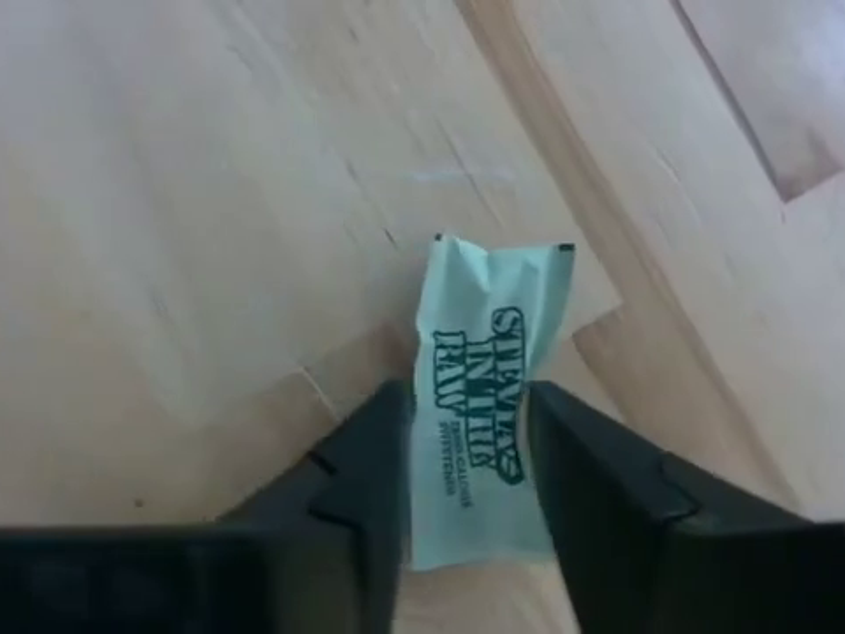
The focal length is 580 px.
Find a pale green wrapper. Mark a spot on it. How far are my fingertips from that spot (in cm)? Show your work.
Where the fingertips would meet: pixel (483, 412), depth ≈ 10.9 cm
Pale green wrapper: pixel (495, 291), depth ≈ 9.9 cm
Ahead = object depth − fingertip depth = 9.9 − 10.9 = -1.0 cm
Right of the fingertips ≈ 0.1 cm
Down from the fingertips ≈ -2.2 cm
Distance = √(ahead² + right² + down²) = √((-1.0)² + 0.1² + (-2.2)²) = 2.4 cm
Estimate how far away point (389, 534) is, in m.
0.075
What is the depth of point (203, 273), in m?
0.103
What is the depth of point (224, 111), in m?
0.105
